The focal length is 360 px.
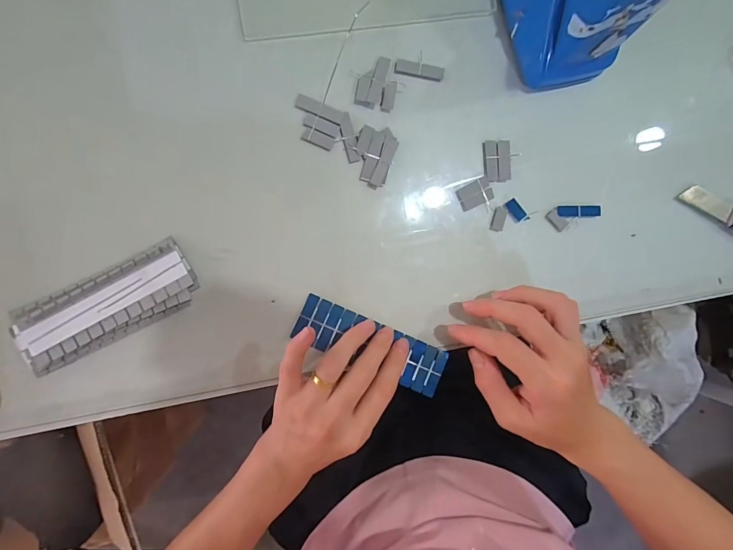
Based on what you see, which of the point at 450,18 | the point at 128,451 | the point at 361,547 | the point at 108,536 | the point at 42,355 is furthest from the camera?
the point at 128,451

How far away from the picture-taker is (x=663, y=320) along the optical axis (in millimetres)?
733

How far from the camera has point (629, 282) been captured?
0.32 m

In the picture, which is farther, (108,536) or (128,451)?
(128,451)

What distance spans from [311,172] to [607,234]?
25.9cm

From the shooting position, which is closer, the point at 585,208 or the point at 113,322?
the point at 113,322

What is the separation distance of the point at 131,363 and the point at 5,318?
9.4cm

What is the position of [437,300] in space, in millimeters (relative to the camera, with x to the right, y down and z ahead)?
(60, 21, 300)

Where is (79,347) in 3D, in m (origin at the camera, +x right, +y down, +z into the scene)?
(-0.214, 0.054, 0.266)

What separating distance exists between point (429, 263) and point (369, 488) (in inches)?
9.49

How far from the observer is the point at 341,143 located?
0.933ft

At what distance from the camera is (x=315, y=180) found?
0.29 metres

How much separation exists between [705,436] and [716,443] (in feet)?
0.15

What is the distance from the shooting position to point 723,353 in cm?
121.0

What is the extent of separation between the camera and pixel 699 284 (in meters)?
0.32

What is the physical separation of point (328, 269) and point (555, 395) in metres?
0.19

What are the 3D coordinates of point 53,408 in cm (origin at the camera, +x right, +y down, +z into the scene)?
(-23.9, 10.2, 27.3)

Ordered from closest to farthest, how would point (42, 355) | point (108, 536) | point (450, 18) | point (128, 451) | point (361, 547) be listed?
point (42, 355)
point (450, 18)
point (361, 547)
point (108, 536)
point (128, 451)

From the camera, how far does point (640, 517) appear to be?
28.8cm

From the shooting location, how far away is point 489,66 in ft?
0.96

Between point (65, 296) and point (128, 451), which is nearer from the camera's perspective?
point (65, 296)

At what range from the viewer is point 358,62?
28.0 centimetres

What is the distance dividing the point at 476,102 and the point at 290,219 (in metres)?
0.18
